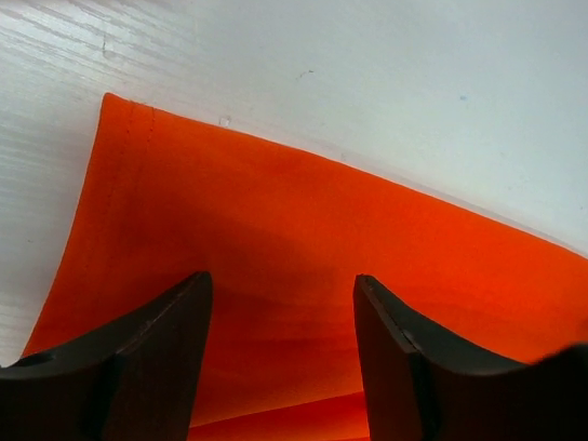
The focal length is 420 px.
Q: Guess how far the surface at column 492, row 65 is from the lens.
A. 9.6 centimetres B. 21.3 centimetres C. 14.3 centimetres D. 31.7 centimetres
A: B
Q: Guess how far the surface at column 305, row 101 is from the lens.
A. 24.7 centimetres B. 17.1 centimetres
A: B
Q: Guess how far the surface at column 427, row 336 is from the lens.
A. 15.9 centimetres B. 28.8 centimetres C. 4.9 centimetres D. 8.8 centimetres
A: D
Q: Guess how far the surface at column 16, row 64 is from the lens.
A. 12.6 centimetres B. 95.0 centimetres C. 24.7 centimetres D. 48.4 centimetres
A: A
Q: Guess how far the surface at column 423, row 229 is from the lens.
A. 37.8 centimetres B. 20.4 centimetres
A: B
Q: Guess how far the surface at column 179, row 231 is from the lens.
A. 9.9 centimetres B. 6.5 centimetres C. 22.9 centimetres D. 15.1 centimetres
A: D
